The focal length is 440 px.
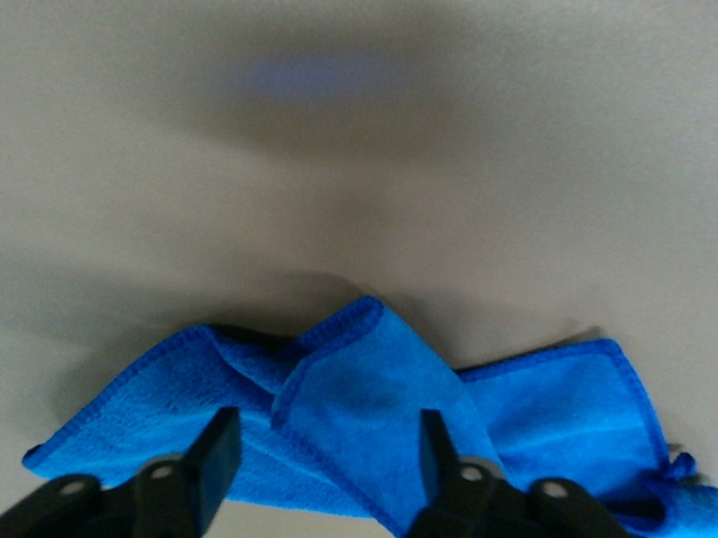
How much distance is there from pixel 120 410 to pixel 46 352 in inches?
1.76

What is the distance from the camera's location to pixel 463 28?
0.385 ft

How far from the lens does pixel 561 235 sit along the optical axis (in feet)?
0.48

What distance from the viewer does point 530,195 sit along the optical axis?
14.1cm

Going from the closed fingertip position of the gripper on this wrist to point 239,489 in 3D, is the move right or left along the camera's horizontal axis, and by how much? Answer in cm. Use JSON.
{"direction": "left", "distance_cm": 4.9}

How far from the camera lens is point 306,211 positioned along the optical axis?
145mm

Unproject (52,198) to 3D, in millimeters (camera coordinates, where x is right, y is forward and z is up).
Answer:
(-104, 145, 24)

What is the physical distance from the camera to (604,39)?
0.12 meters

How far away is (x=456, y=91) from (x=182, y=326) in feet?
0.43

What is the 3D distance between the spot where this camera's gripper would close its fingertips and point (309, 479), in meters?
0.06

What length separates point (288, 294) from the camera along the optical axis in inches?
6.36

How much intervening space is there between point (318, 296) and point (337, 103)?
6.9cm

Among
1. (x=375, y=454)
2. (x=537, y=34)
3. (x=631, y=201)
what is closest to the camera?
(x=537, y=34)

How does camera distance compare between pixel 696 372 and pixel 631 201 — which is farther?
pixel 696 372

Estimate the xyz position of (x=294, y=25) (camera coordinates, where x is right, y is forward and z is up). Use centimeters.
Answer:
(-1.8, 11.8, 6.7)

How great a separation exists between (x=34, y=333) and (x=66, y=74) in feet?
0.35

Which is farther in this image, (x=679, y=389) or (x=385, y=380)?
(x=679, y=389)

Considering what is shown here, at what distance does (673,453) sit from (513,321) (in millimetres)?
117

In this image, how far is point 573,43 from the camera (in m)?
0.12

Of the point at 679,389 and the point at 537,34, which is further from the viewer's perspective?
the point at 679,389

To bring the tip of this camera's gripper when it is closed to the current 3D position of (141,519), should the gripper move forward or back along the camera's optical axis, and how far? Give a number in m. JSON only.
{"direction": "back", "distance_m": 0.075}

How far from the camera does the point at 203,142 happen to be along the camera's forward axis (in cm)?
13.4

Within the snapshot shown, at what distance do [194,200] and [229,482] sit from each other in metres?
0.10

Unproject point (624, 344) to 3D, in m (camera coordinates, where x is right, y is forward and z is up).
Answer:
(0.104, 0.170, -0.029)

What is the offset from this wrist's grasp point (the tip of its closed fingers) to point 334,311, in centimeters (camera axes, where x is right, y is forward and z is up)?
(0.1, 0.1, 4.4)

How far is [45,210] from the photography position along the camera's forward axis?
0.481 feet

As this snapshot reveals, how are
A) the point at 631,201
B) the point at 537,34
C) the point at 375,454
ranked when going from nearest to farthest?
1. the point at 537,34
2. the point at 631,201
3. the point at 375,454
